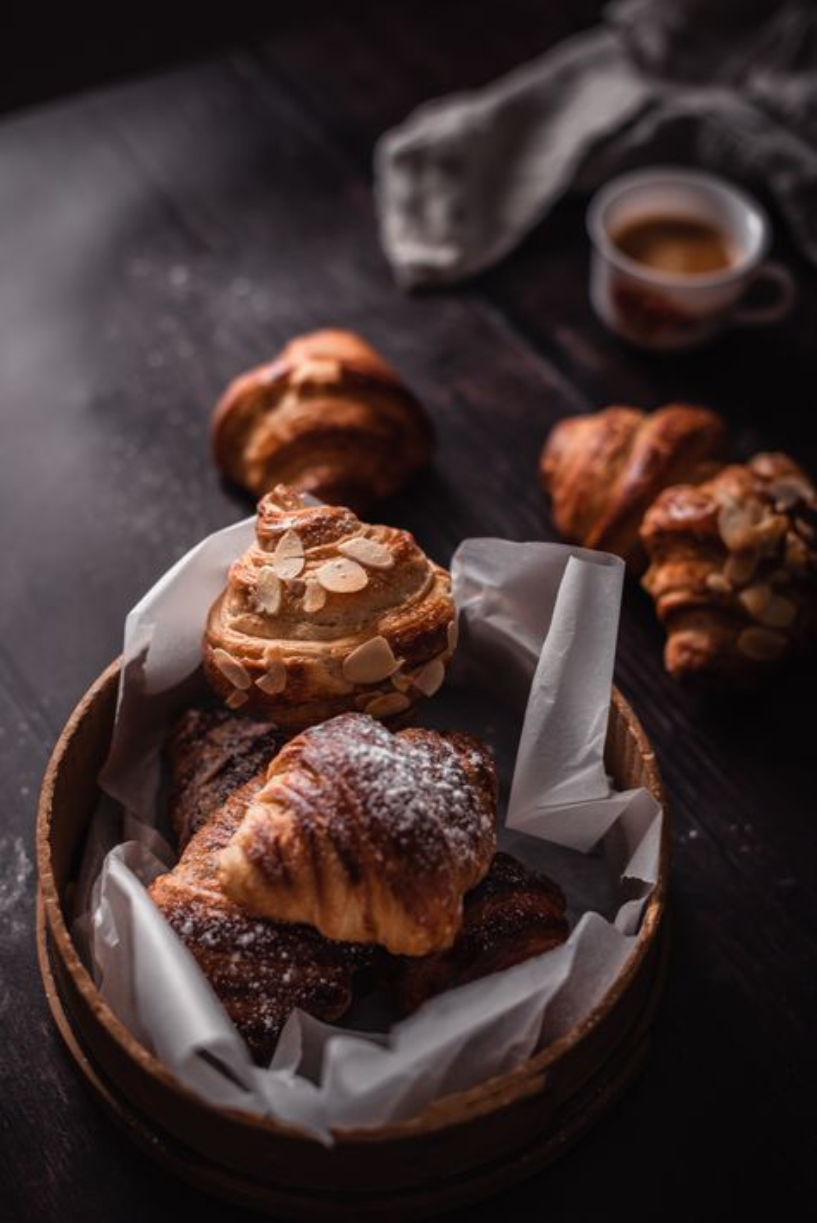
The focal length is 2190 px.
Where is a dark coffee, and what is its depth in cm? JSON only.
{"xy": [674, 245], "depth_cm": 109.3}
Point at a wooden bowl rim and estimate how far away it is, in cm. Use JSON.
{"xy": [430, 1113], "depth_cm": 68.3}
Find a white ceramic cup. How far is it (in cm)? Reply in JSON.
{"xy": [681, 291], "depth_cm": 104.8}
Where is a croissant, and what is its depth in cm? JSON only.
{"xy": [249, 941], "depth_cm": 72.3}
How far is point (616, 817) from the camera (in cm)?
78.5
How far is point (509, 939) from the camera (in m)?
0.737
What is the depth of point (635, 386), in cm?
107.4
